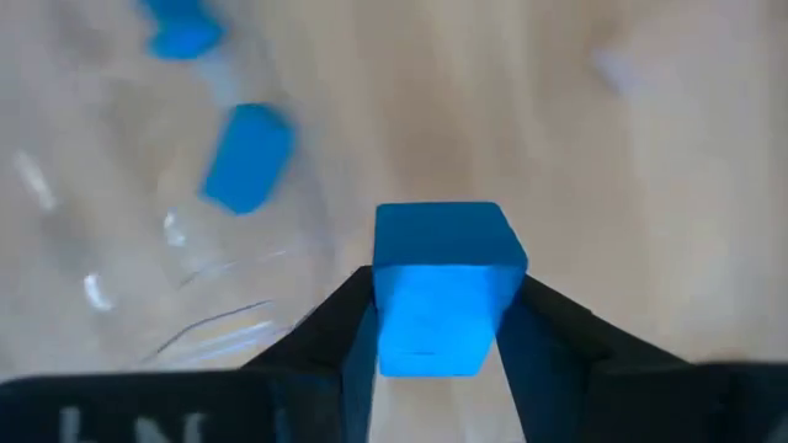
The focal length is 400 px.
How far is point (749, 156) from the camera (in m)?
0.22
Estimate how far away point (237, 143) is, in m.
0.23
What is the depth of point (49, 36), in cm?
25.5
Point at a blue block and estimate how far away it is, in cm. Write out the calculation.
Pixel: (440, 286)
Opposite edges: (374, 289), (518, 289)
Size in the image = 518 - 374 = 144 px
Actual size ≈ 3.0 cm
Depth = focal length × actual size / size in the image = 400 × 3.0 / 144 = 8.3 cm
